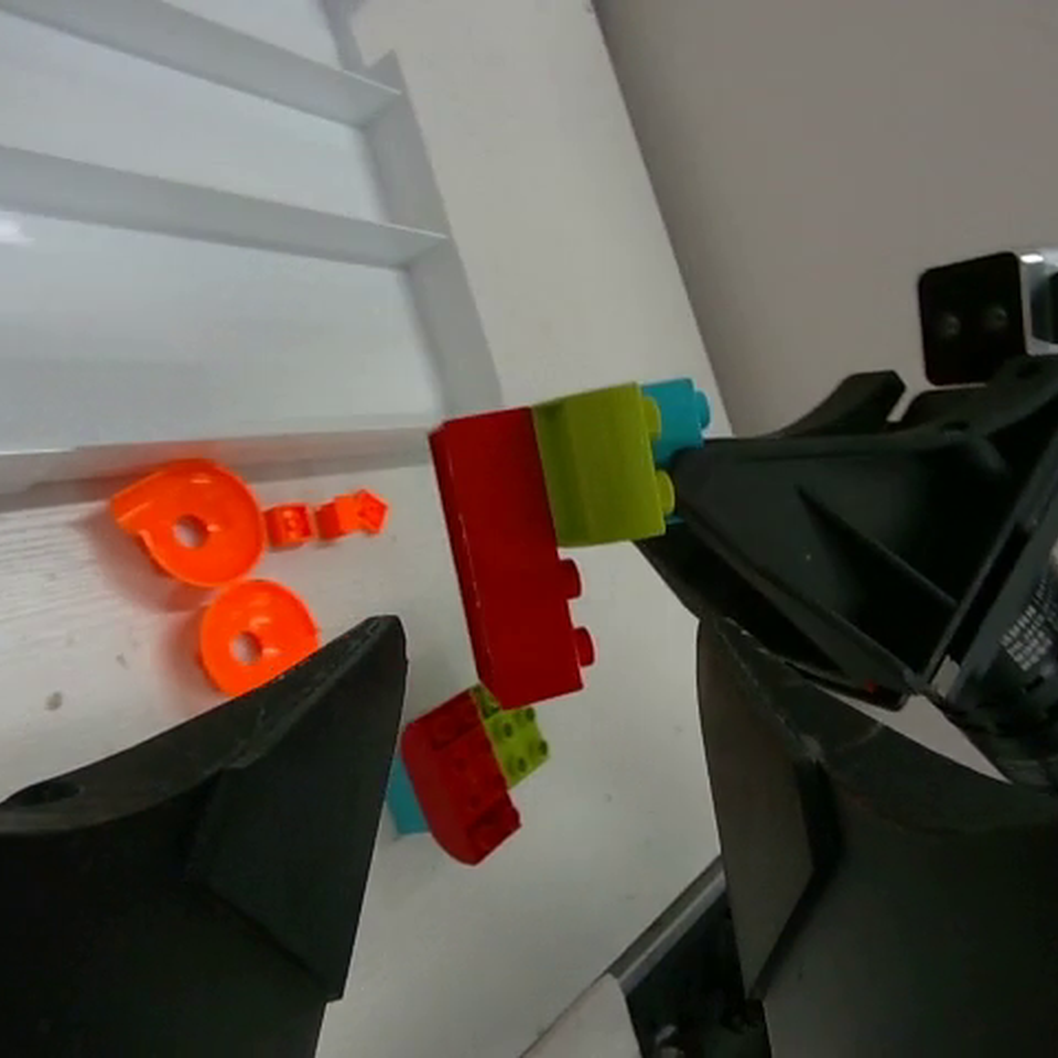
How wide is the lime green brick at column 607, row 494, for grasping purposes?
0.023 m
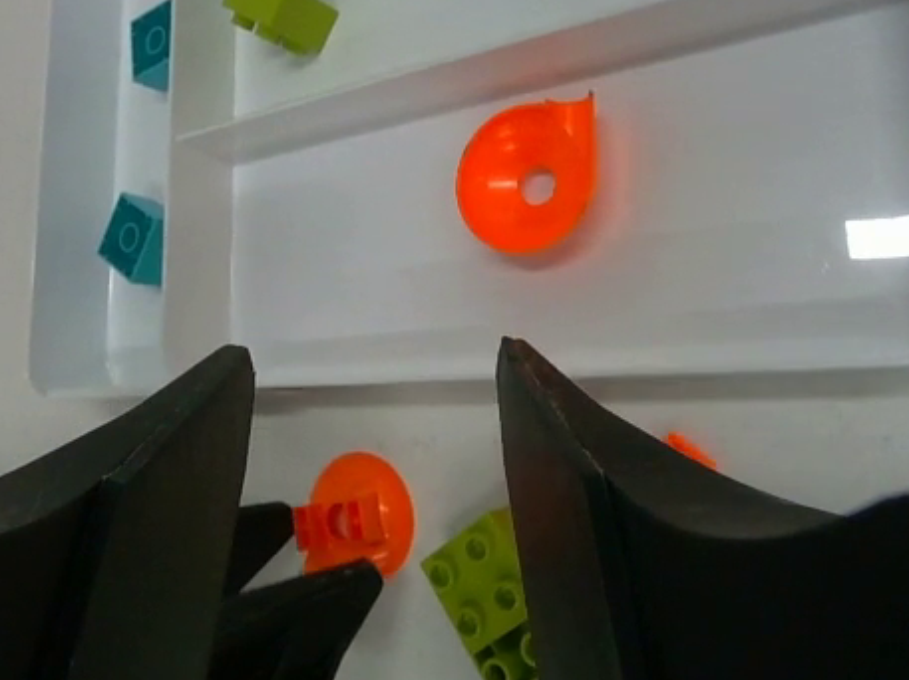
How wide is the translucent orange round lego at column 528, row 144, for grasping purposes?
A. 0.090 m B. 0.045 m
B
